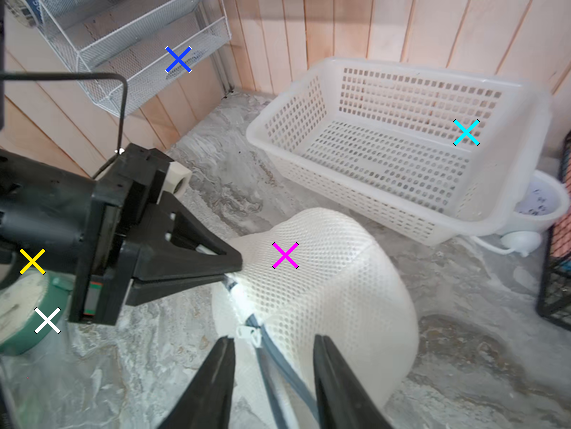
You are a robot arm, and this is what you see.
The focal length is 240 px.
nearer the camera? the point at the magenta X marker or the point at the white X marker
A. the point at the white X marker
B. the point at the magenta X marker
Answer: B
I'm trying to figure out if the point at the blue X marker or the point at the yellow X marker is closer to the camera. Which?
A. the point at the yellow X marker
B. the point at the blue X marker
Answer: A
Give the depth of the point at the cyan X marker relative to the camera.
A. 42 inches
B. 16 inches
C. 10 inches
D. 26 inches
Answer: B
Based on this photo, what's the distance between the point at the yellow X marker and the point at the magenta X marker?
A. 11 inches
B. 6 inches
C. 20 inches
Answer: B
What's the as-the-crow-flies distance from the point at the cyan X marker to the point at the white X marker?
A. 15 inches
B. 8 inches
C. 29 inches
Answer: C
